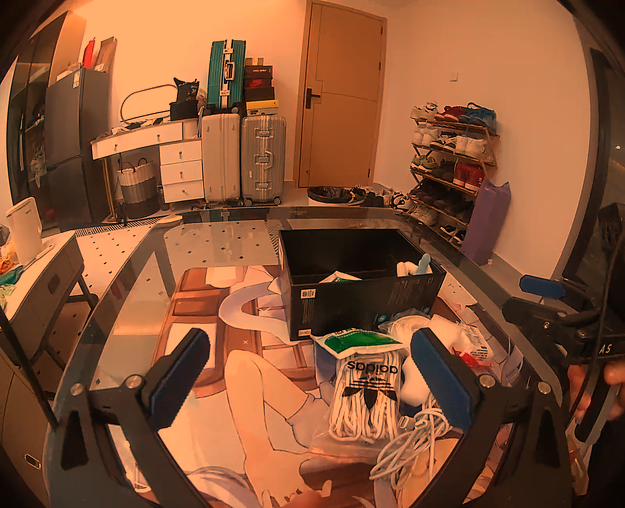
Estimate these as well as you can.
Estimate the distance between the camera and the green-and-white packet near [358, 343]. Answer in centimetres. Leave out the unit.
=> 19.6
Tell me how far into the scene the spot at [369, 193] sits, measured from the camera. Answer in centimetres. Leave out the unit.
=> 201.1
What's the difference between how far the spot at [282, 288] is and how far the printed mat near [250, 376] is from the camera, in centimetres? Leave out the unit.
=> 9.2
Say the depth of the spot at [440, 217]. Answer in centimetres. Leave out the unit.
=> 168.3
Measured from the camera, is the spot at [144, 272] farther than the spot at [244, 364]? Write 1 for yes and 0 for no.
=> 1
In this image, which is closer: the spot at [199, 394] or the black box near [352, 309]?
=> spot at [199, 394]
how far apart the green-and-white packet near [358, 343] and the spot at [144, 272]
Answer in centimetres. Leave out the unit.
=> 33.8
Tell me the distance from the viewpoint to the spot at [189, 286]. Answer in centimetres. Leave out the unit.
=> 30.2
